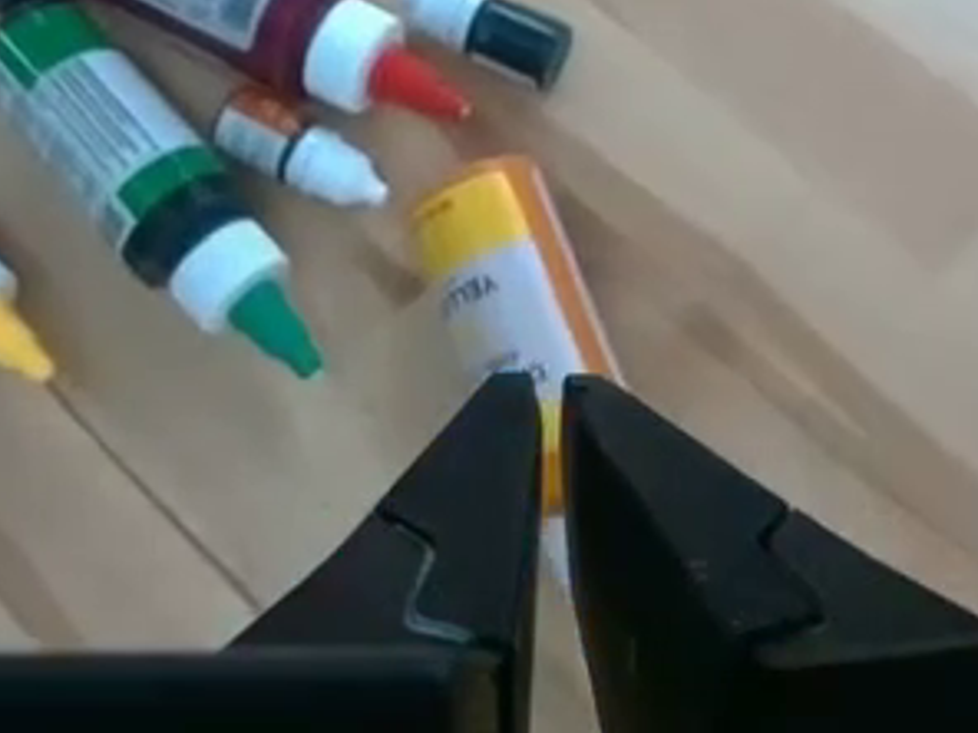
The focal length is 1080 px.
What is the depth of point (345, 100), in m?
0.271
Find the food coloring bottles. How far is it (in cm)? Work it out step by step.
Position in the image: (107, 127)
Edge pixels: (11, 10), (313, 378)
Size in pixels = √((313 - 11)² + (378 - 10)²) = 476 px
Real size ≈ 12.3 cm
Depth = focal length × real size / size in pixels = 1080 × 12.3 / 476 = 27.9 cm
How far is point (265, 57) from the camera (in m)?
0.270
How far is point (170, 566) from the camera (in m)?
0.271
